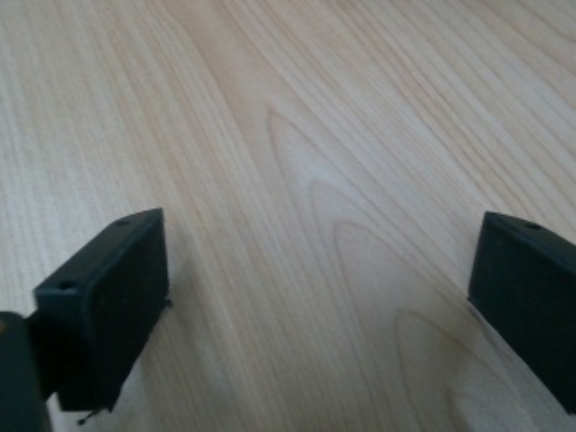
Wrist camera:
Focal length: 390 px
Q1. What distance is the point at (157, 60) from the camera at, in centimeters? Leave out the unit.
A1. 14.4

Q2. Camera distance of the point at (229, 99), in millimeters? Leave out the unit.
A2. 137

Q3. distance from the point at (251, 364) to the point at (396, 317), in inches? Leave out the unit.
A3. 1.6

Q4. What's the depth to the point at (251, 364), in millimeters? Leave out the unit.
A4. 96

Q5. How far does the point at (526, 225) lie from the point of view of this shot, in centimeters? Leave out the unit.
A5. 8.4

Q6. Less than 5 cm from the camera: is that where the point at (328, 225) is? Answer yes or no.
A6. no

